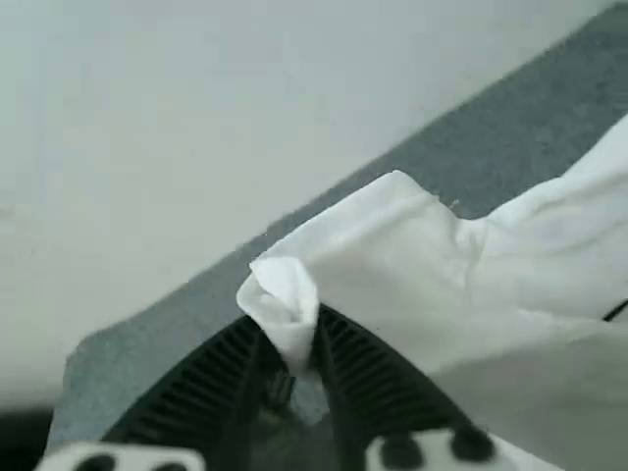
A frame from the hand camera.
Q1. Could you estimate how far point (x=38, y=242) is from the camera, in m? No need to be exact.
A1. 0.50

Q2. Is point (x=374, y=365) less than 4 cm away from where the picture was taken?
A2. no

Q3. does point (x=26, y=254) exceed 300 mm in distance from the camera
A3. yes

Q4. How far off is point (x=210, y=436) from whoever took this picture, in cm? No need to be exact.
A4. 8

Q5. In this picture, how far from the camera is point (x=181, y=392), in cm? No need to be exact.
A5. 9

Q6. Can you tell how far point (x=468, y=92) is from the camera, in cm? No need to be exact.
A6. 50

